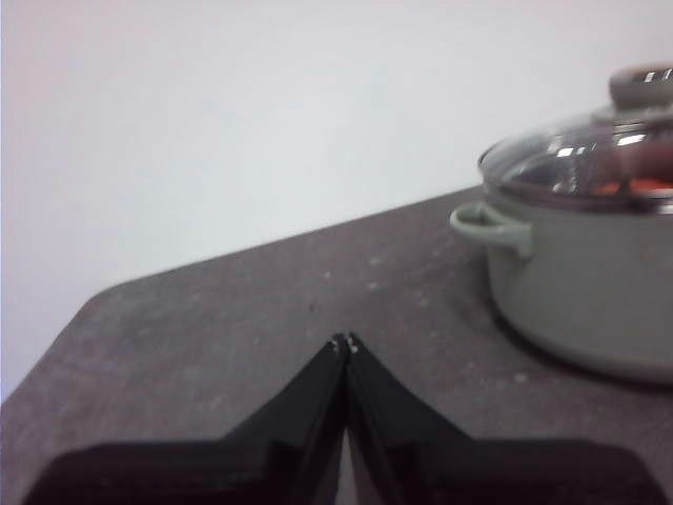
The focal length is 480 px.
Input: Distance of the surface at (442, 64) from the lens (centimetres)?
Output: 75.6 cm
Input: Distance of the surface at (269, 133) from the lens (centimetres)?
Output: 75.0 cm
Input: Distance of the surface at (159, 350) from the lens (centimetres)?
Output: 54.7 cm
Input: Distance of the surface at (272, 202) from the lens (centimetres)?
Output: 78.9 cm
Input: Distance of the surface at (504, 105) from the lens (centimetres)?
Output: 79.7 cm
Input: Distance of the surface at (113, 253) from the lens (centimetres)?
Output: 77.0 cm
